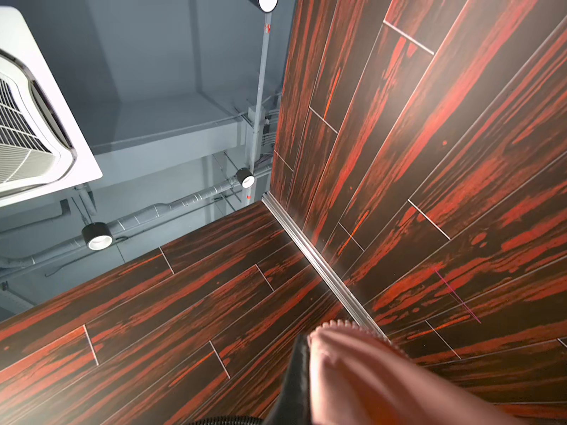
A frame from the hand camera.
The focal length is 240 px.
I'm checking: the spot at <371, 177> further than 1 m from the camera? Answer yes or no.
No.
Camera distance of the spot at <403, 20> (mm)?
About 377 mm from the camera.
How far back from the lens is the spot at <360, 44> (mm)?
The camera is 451 mm from the spot at <360, 44>.
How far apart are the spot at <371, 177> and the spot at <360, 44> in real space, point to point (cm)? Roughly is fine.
Close to 26 cm.
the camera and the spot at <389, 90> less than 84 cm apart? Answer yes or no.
Yes.
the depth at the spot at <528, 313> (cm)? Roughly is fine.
Close to 39 cm.
